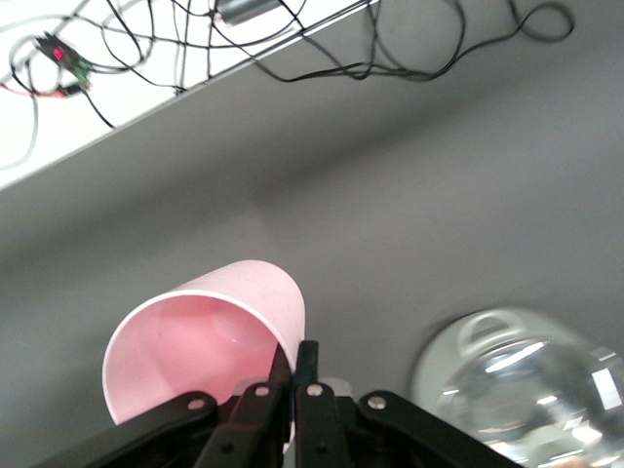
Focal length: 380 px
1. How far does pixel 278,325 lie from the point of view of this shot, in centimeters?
14.0cm.
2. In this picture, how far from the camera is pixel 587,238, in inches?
21.2in.
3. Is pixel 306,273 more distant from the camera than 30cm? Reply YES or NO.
YES.
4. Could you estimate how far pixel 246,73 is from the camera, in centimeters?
55.6cm.
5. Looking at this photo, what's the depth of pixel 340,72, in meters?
0.546m.
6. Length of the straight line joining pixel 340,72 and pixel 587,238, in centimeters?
42.9cm.
